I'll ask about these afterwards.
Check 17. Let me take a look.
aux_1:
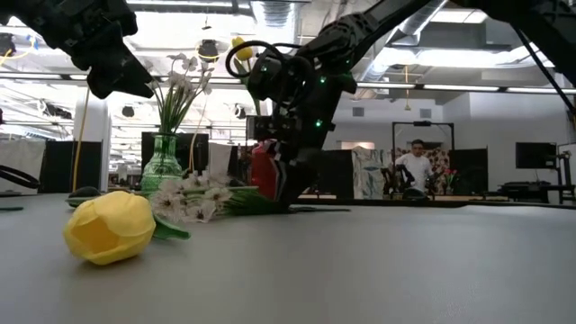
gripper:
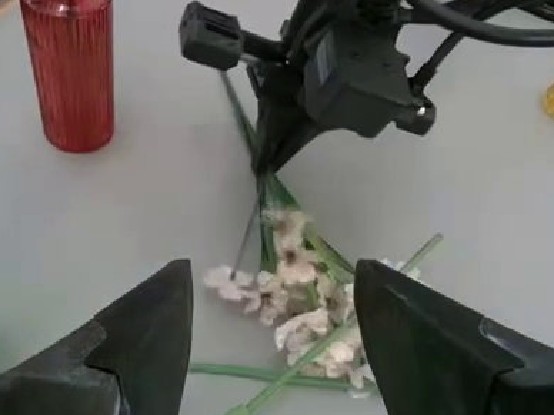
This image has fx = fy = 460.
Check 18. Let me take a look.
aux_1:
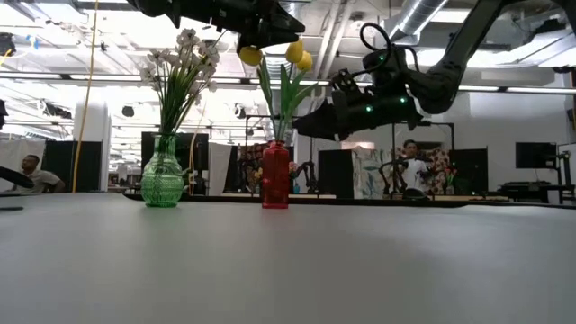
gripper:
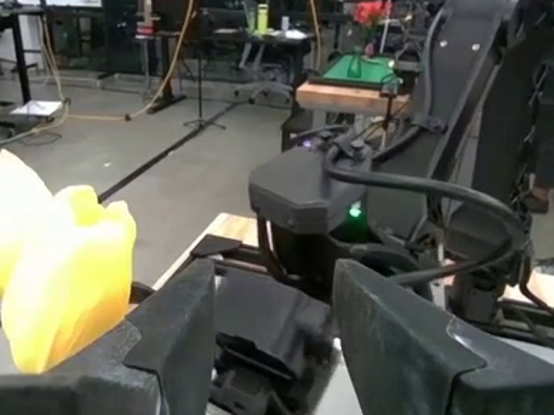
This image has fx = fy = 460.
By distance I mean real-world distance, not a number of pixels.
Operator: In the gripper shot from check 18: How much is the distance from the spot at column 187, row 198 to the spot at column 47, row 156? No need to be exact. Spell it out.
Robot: one hundred thirty centimetres
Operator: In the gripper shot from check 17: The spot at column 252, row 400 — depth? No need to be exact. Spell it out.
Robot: twenty-six centimetres
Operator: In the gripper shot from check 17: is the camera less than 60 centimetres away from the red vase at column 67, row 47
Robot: yes
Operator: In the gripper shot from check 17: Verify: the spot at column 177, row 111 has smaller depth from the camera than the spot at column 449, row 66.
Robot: yes
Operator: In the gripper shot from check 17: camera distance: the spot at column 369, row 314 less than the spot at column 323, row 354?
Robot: yes
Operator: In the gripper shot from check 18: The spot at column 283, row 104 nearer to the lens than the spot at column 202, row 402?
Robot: no
